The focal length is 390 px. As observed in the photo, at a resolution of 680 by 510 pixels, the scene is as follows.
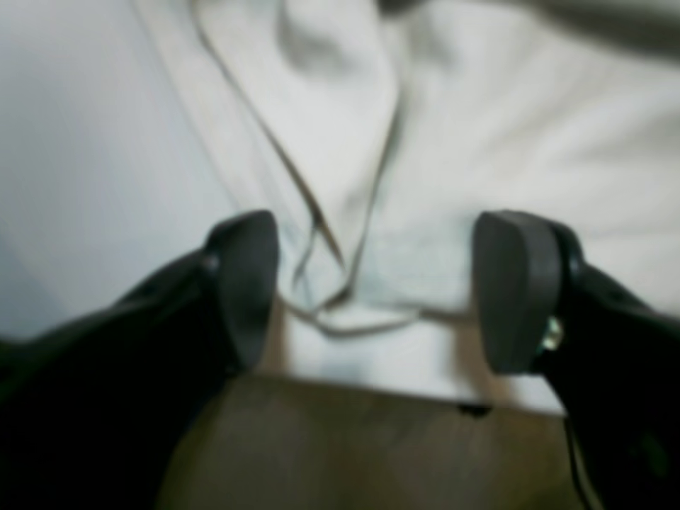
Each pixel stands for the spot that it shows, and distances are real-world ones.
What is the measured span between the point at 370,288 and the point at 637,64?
0.113 m

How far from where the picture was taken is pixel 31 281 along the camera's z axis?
0.536 ft

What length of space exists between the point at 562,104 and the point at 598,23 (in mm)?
25

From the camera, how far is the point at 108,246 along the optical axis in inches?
6.10

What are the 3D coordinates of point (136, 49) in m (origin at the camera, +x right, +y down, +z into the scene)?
(-0.067, -0.068, 0.135)

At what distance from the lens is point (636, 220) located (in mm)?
123

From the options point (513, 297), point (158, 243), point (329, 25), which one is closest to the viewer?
point (513, 297)

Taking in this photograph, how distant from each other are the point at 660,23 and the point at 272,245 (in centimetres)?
13.6

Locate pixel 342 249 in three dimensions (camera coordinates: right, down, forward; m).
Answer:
(0.001, -0.002, 0.129)

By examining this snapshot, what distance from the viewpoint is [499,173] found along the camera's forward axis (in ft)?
0.414

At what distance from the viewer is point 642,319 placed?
58 mm

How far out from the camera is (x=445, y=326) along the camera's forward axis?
0.143 metres

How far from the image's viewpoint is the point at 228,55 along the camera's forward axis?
13.0 centimetres

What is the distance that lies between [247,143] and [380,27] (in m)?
0.057

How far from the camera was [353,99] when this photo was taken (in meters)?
0.126

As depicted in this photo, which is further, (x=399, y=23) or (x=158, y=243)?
(x=158, y=243)

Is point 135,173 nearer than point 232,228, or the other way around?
point 232,228

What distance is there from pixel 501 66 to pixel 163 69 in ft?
0.362

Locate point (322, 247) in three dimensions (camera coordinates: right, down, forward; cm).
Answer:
(-0.5, -0.2, 13.1)

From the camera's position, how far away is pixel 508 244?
0.082 m

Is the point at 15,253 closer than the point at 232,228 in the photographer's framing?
No

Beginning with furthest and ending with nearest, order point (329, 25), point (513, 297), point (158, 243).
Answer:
point (158, 243)
point (329, 25)
point (513, 297)

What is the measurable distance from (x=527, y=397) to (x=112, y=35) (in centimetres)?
19.8
